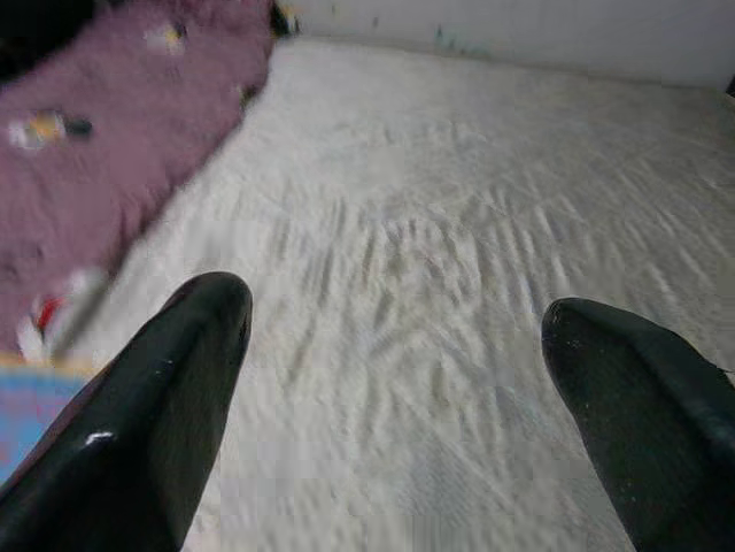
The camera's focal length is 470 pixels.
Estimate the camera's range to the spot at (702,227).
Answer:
78.7 centimetres
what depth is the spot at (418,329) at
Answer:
54.5 centimetres
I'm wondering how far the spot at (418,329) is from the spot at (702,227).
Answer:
58.5 centimetres
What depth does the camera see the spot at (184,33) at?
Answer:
109.6 centimetres
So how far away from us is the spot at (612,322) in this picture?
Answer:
8.1 centimetres
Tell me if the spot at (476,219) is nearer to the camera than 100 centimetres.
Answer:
Yes
